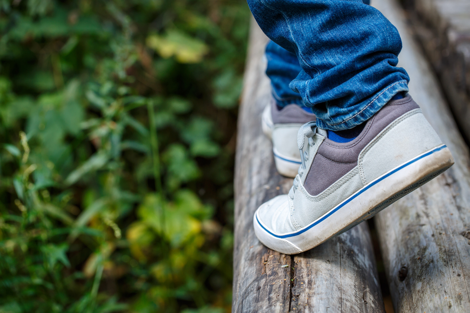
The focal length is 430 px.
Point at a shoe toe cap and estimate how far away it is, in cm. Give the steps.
Location: (276, 214)
Edges: (271, 199), (282, 233)
Apparent size = √((282 - 271)² + (233 - 199)²) = 36 px
Actual size ≈ 4.5 cm
Distance = focal length × actual size / apparent size = 430 × 4.5 / 36 = 53.8 cm
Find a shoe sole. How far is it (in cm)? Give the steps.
Location: (360, 204)
Edges: (272, 249), (451, 155)
Apparent size = √((451 - 272)² + (249 - 155)²) = 202 px
Actual size ≈ 21.5 cm
Distance = focal length × actual size / apparent size = 430 × 21.5 / 202 = 45.8 cm
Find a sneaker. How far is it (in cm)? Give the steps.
Location: (352, 178)
Edges: (257, 237), (431, 127)
Apparent size = √((431 - 257)² + (237 - 127)²) = 206 px
Actual size ≈ 22.1 cm
Distance = focal length × actual size / apparent size = 430 × 22.1 / 206 = 46.1 cm
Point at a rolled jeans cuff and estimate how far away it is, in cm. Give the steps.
Location: (364, 110)
Edges: (319, 127), (407, 84)
Apparent size = √((407 - 319)² + (127 - 84)²) = 98 px
Actual size ≈ 10.1 cm
Distance = focal length × actual size / apparent size = 430 × 10.1 / 98 = 44.3 cm
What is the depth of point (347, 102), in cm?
45.4
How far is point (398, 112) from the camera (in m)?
0.44
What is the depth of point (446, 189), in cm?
58.6
